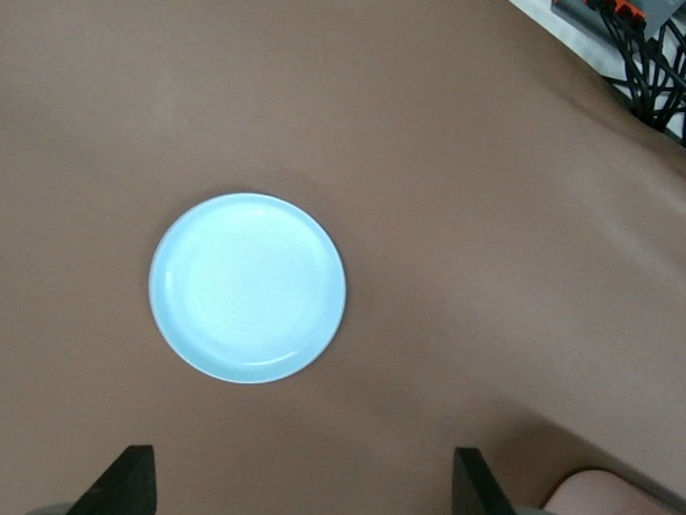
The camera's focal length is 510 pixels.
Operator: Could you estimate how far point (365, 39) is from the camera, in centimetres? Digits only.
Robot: 48.7
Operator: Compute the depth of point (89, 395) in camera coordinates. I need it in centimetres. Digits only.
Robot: 49.8
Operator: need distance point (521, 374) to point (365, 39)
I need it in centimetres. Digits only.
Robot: 37.5
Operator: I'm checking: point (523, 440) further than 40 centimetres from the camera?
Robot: yes
